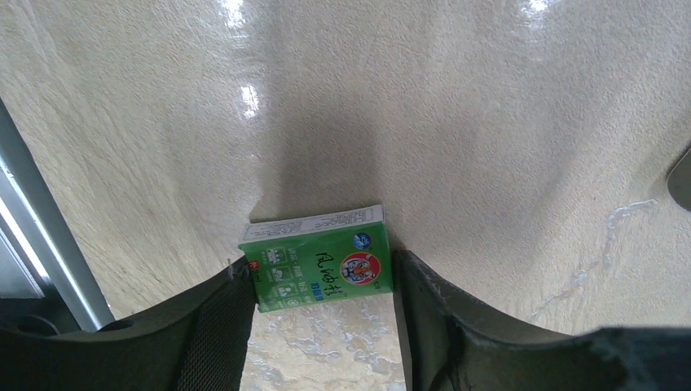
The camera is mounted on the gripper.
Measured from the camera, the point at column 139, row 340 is 6cm away.
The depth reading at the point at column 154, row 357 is 7cm.
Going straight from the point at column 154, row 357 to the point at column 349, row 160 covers 9cm.
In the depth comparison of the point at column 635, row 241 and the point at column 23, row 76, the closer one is the point at column 23, row 76.
